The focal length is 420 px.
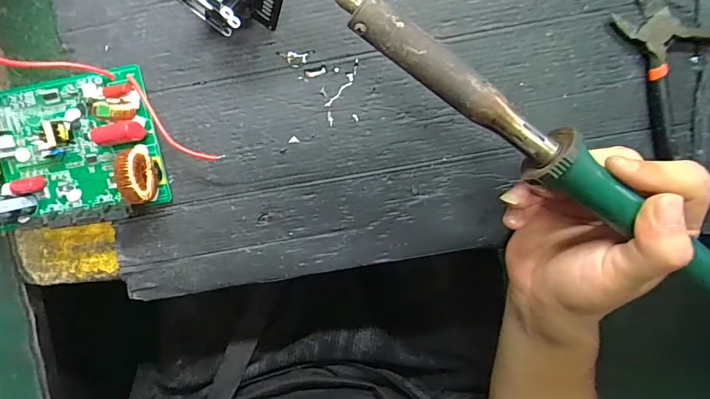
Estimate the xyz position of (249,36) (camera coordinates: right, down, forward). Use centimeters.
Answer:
(-7.2, -11.0, 27.7)

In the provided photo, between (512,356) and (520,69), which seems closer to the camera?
(520,69)

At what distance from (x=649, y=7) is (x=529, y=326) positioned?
0.22 m

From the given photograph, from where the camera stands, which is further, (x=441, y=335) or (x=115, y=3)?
(x=441, y=335)

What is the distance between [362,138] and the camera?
0.29m

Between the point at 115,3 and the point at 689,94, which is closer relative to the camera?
the point at 115,3

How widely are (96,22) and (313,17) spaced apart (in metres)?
0.14

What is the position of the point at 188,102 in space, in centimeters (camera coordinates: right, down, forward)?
(-11.5, -6.7, 28.3)

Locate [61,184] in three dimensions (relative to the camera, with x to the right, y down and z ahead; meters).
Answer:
(-0.208, -0.011, 0.284)

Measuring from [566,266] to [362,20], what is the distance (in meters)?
0.18

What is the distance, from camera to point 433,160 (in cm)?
30.2

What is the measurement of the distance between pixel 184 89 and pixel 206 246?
0.11 m

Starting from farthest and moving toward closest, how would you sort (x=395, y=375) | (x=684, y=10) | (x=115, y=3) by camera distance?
(x=395, y=375) > (x=684, y=10) > (x=115, y=3)

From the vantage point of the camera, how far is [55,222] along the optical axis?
10.65 inches

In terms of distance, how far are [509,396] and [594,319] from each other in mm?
131

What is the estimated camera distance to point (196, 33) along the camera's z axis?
0.27 meters

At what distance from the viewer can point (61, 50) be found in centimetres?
27.0

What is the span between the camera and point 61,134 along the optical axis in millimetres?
268

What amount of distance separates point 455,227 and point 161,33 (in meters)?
0.24

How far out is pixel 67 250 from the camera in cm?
29.9

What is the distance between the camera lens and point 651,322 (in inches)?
12.95

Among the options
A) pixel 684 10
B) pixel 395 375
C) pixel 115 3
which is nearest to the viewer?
pixel 115 3

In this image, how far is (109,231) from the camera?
0.979 feet
